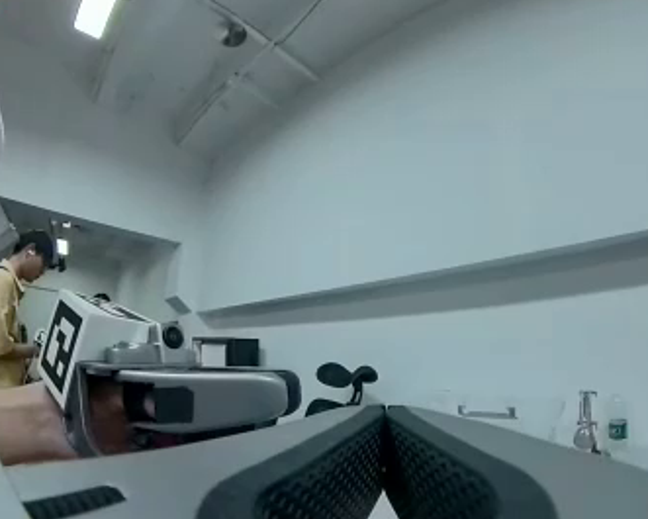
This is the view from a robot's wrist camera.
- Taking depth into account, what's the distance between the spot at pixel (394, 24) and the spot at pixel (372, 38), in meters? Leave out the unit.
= 0.173
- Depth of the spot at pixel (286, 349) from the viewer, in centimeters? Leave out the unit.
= 191.6
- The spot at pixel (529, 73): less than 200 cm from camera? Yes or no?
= Yes.
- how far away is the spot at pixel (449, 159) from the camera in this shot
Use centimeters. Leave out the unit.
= 113.0
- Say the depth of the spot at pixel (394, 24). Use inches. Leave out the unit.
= 61.4
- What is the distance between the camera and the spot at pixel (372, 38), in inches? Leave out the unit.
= 66.3
